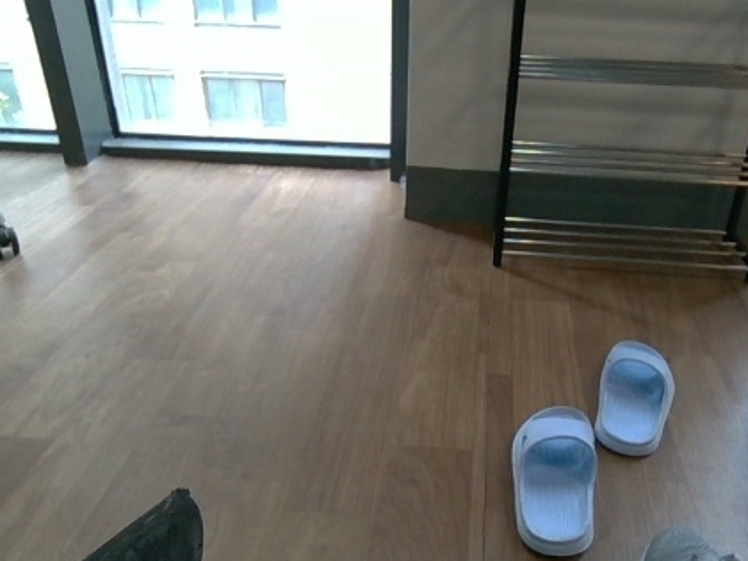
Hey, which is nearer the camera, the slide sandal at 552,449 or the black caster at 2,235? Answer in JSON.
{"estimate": "slide sandal"}
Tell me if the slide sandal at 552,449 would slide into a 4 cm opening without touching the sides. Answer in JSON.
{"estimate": false}
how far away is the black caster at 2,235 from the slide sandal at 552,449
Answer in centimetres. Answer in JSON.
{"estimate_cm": 117}
